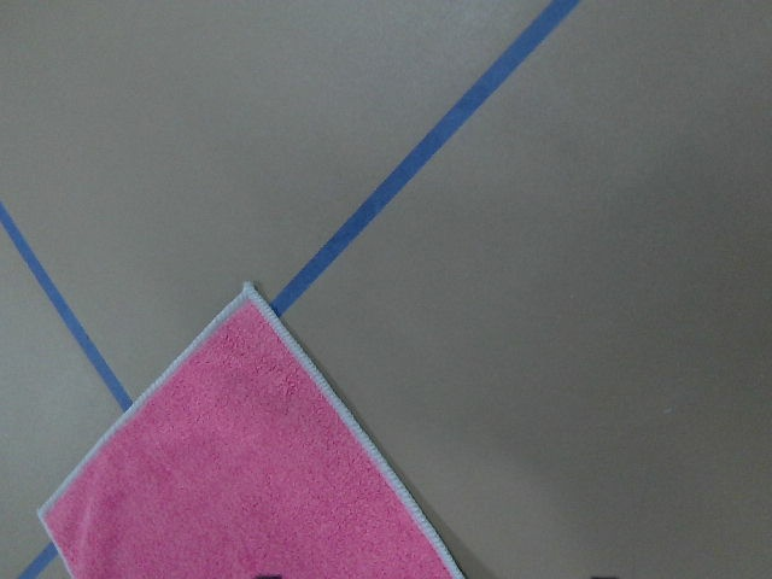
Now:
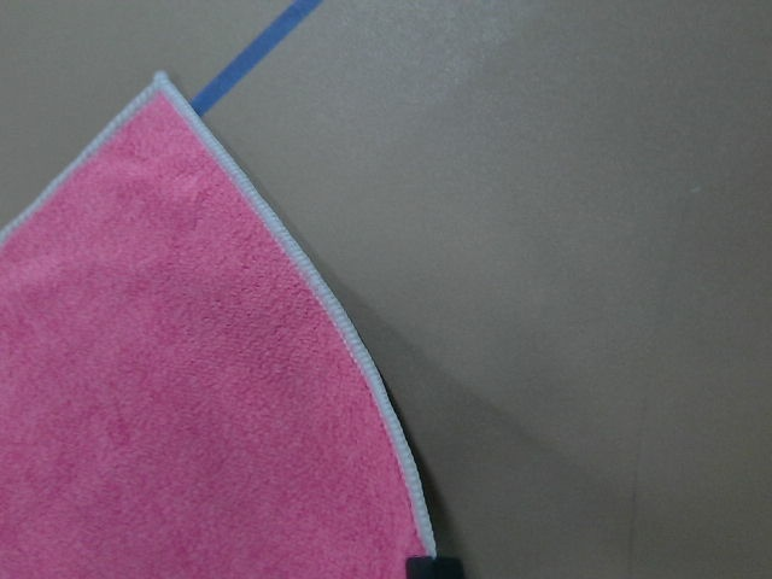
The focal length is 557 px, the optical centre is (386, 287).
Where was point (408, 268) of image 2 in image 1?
[449, 463]
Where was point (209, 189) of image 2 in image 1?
[295, 385]
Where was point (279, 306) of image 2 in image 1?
[355, 482]
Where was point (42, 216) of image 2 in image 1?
[168, 388]
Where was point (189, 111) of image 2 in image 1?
[273, 318]
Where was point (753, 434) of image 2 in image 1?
out of view
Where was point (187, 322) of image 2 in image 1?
[289, 486]
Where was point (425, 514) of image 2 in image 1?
out of view
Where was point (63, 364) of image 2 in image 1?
[200, 506]
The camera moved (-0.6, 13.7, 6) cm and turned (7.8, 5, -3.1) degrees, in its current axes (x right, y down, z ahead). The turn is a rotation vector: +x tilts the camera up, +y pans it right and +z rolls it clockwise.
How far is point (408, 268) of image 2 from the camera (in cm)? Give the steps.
Match in image 1: (449, 463)
Lens distortion: small
With the camera's turn undone = (449, 463) rotated by (-7.8, -5, 3.1) degrees = (390, 552)
Disparity in y = 552 - 268 = 284 px
Pixels from centre = 552 - 287 = 265 px
Depth = (focal length · move down - pixels from centre · move ahead) / disparity = (557 · 13.7 - 265 · 6) / 284 = (7630.9 - 1590) / 284 = 6040.9 / 284 = 21.3 cm
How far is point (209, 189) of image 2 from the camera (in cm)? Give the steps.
Match in image 1: (295, 385)
Lens distortion: small
With the camera's turn undone = (295, 385) rotated by (-7.8, -5, 3.1) degrees = (233, 462)
Disparity in y = 462 - 189 = 273 px
Pixels from centre = 462 - 287 = 175 px
Depth = (focal length · move down - pixels from centre · move ahead) / disparity = (557 · 13.7 - 175 · 6) / 273 = (7630.9 - 1050) / 273 = 6580.9 / 273 = 24.1 cm
